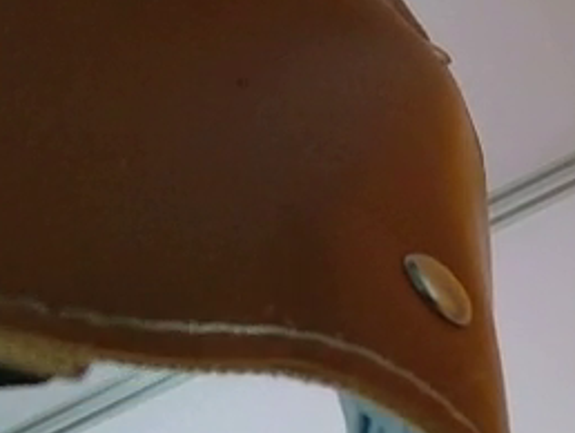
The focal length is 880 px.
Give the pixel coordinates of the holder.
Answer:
(141, 119)

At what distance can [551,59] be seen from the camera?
2.642ft

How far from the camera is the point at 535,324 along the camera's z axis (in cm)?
80.6

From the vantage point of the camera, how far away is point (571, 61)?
2.657ft

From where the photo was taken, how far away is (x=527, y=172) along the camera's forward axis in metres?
0.896

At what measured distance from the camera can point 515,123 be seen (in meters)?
0.851

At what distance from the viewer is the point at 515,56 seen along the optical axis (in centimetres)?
79.9
